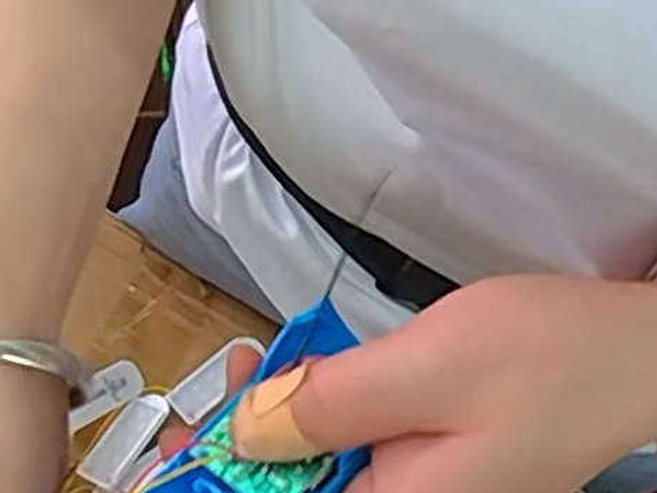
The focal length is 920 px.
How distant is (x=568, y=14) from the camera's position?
0.583 feet

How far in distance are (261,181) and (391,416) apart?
0.184 meters

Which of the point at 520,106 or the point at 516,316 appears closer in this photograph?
the point at 520,106

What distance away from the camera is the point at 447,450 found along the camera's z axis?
0.221 metres

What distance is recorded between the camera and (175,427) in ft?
1.511

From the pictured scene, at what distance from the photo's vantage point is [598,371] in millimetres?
225

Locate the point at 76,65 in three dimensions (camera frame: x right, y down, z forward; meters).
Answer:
(-0.076, -0.055, 0.271)

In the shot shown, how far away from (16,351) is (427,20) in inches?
5.32

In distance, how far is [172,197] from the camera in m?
0.456

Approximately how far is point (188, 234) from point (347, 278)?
0.391 ft

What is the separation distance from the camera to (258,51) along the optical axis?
326mm

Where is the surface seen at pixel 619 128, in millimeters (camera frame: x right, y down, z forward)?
(55, -23, 193)

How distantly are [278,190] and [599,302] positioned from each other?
0.179m

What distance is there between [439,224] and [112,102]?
11.4 centimetres

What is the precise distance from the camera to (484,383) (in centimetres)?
22.1

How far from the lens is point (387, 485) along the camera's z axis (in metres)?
0.225

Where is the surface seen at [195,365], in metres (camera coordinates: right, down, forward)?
(-0.071, 0.063, 0.483)

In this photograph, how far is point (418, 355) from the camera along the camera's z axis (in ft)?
0.739
